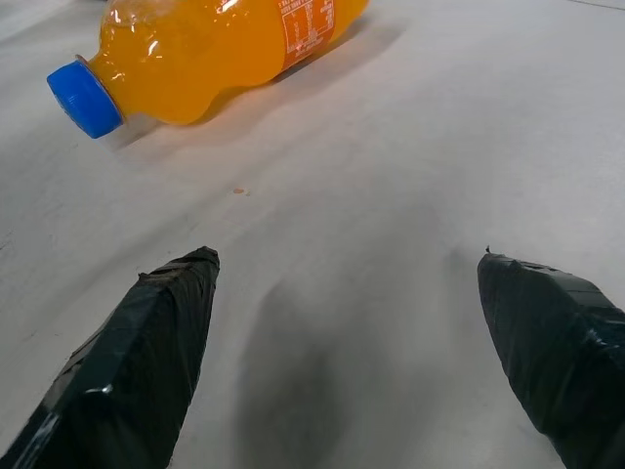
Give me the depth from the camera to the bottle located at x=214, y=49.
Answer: 0.159 meters
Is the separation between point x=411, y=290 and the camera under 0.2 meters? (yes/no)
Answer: yes
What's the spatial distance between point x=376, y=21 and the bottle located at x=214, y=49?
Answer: 0.113 meters
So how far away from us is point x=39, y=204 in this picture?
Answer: 0.162 meters
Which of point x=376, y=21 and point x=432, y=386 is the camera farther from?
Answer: point x=376, y=21
